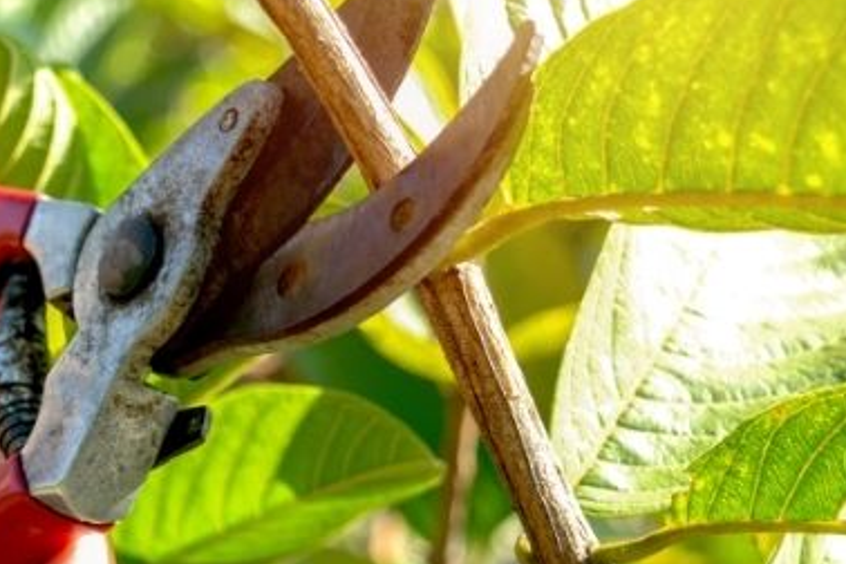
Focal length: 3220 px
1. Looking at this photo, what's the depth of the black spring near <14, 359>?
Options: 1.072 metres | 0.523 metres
0.523 metres
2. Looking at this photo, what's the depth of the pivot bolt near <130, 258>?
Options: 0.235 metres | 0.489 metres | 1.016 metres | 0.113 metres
0.489 metres
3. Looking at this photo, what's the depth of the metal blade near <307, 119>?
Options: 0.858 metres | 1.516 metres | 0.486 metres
0.486 metres
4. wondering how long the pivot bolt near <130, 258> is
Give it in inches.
0.5 inches
